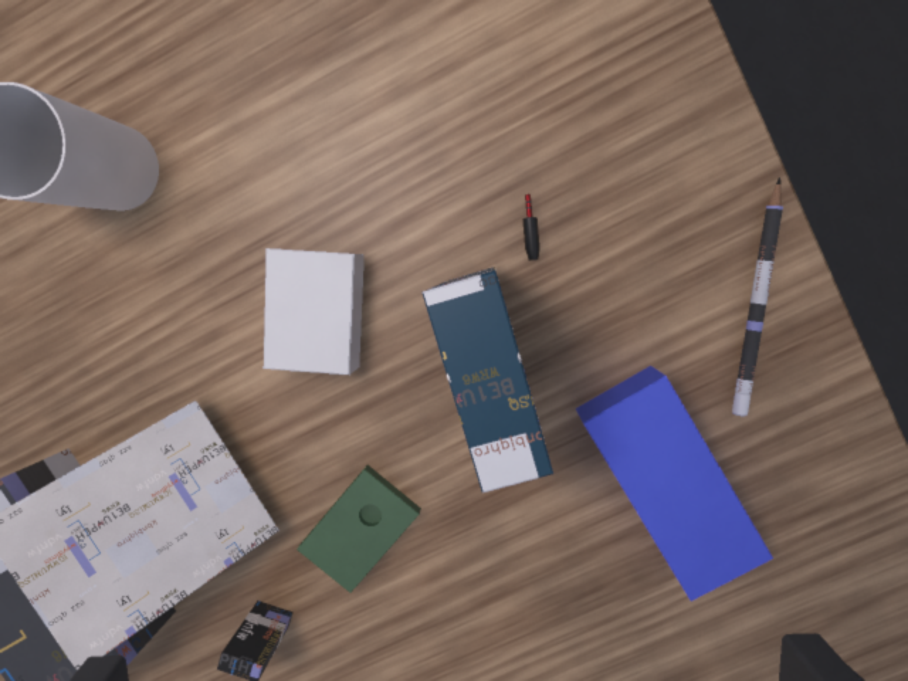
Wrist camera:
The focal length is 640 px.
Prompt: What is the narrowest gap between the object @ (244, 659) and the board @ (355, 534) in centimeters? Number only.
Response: 4

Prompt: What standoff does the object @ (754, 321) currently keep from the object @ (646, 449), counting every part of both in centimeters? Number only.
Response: 3

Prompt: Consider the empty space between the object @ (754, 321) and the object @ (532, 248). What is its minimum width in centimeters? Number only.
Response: 13

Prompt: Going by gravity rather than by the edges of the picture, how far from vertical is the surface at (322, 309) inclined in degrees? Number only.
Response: 90

